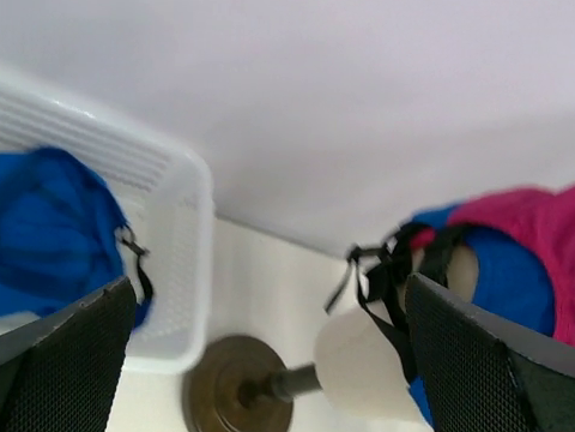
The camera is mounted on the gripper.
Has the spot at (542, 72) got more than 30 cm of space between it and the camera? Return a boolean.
true

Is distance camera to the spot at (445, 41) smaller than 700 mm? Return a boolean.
true

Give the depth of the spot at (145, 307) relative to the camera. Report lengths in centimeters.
approximately 52.4 cm

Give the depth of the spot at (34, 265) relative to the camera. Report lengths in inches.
approximately 18.6 in

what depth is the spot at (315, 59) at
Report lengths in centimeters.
approximately 45.9 cm

